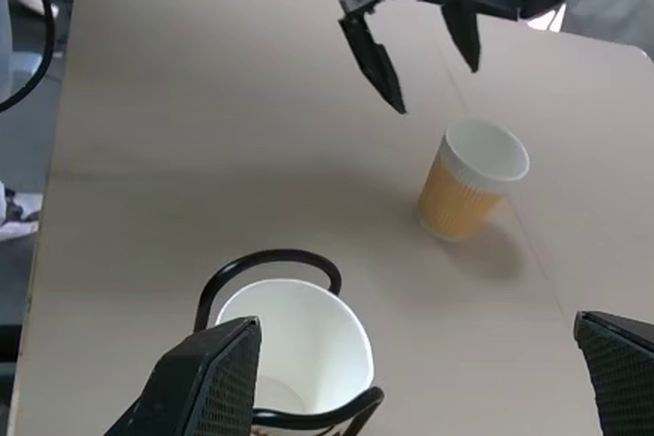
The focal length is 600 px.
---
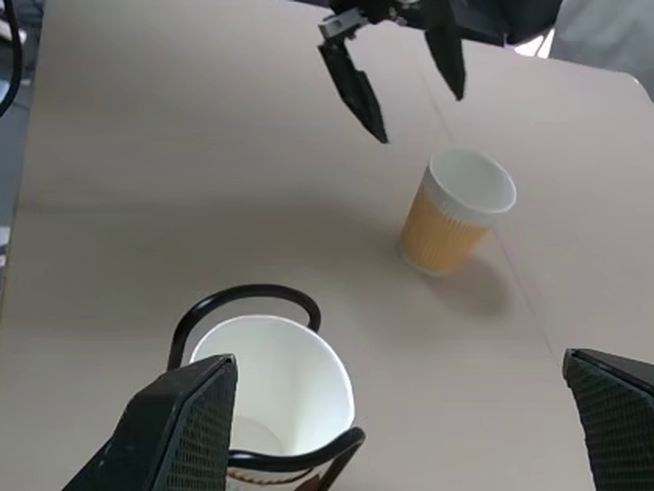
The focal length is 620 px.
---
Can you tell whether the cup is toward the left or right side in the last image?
Right.
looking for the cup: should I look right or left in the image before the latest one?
Right.
